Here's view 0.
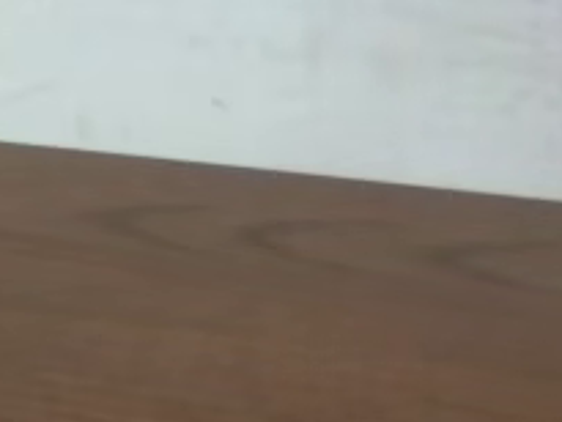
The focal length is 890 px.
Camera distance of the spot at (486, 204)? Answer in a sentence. In this image, the depth of the spot at (486, 204) is roughly 640 millimetres.
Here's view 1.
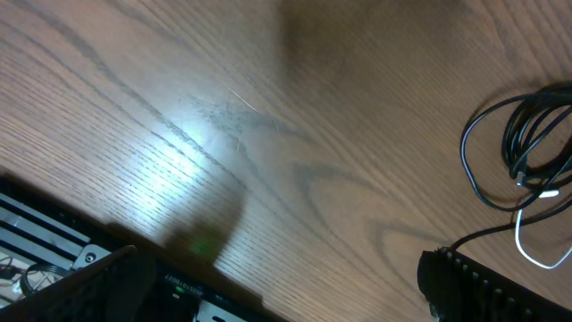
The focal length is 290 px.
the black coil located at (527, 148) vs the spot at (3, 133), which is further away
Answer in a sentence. Comparing the black coil located at (527, 148) with the spot at (3, 133), the object at greater depth is the black coil located at (527, 148).
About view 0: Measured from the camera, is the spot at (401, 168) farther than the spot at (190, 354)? yep
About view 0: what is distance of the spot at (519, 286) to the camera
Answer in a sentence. The camera is separated from the spot at (519, 286) by 540 millimetres.
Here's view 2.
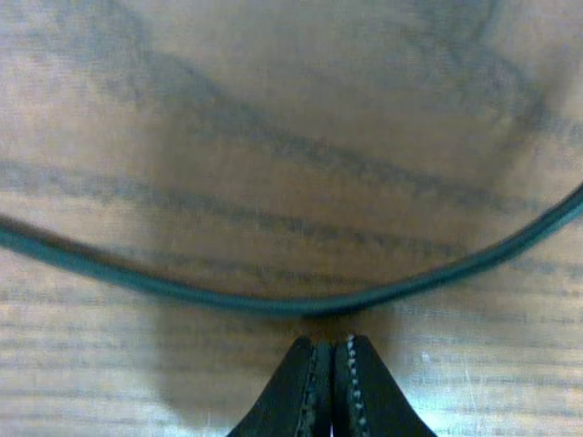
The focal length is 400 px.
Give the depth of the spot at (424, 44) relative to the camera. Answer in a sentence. Relative to the camera, the spot at (424, 44) sits at a depth of 91 millimetres.
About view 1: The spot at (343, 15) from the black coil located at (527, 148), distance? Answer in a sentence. The spot at (343, 15) and the black coil located at (527, 148) are 240 millimetres apart.
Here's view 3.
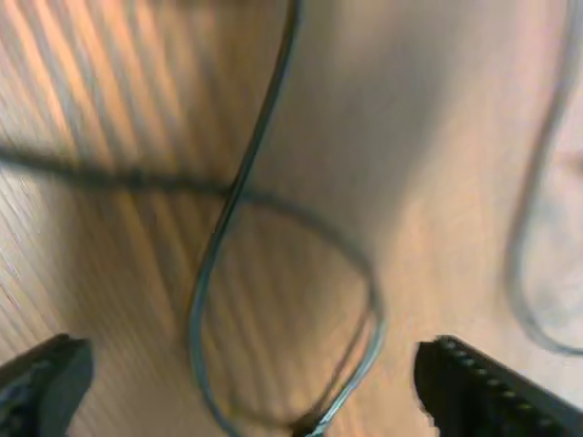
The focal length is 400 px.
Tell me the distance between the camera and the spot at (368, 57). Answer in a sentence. From the viewpoint of this photo, the spot at (368, 57) is 177 millimetres away.
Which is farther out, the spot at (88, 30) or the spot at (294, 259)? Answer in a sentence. From the camera's viewpoint, the farther of the spot at (88, 30) and the spot at (294, 259) is the spot at (294, 259).
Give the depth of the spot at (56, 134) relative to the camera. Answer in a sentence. The camera sees the spot at (56, 134) at a depth of 117 millimetres.
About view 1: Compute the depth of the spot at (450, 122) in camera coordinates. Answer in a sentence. From the look of it, the spot at (450, 122) is 301 millimetres from the camera.
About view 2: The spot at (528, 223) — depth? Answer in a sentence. The distance between the lens and the spot at (528, 223) is 92 millimetres.
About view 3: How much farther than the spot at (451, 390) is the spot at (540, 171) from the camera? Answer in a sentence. Depth-wise, the spot at (540, 171) exceeds the spot at (451, 390) by 195 millimetres.
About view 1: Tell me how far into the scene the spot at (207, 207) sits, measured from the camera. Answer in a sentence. The distance from the camera to the spot at (207, 207) is 305 millimetres.
